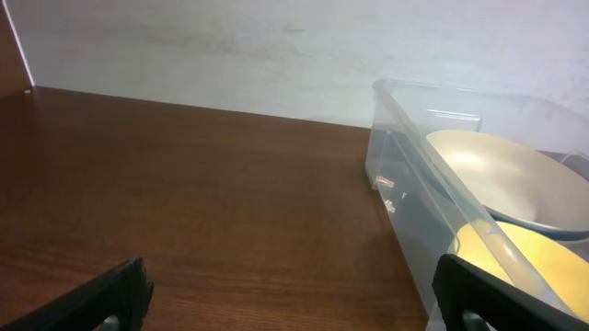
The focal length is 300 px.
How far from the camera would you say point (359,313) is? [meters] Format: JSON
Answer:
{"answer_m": 0.269}
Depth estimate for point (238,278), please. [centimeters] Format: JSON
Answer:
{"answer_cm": 28.6}
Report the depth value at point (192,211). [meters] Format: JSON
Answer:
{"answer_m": 0.355}
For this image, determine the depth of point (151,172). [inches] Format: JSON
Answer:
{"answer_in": 16.1}
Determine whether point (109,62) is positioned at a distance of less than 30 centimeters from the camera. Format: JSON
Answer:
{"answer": false}
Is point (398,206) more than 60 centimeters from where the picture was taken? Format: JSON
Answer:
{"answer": false}
